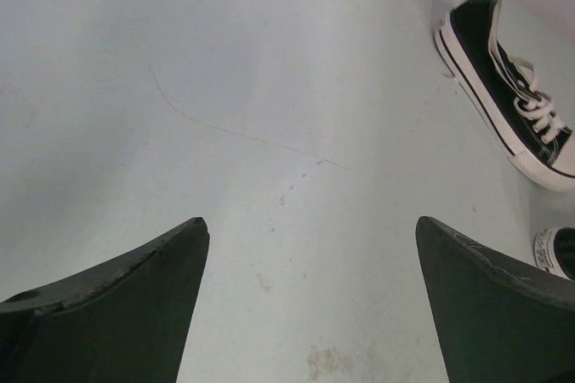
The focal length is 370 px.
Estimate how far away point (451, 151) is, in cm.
37.6
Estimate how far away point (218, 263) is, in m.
0.229
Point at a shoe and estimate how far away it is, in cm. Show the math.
Location: (498, 78)
Opposite edges: (460, 5), (556, 189)
Size in pixels = sqrt((556 - 460)^2 + (189 - 5)^2) = 208 px
Physical size: about 23.7 cm
Depth = focal length * physical size / size in pixels = 370 * 23.7 / 208 = 42.2 cm
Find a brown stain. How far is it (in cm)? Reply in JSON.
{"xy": [327, 361], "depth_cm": 24.5}
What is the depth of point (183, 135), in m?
0.242
